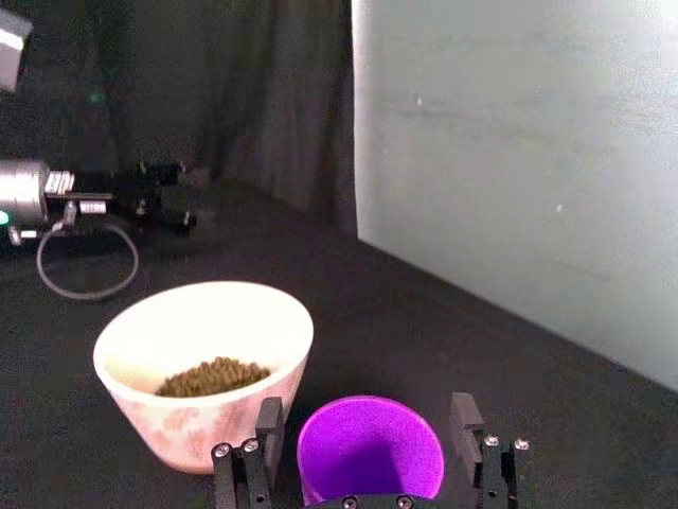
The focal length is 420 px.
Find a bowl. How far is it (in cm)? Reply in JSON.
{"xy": [248, 322], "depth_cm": 32.7}
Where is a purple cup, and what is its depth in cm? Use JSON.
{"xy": [363, 444], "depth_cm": 21.8}
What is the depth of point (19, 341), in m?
0.37
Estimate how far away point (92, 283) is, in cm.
46.7
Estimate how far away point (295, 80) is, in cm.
91.3
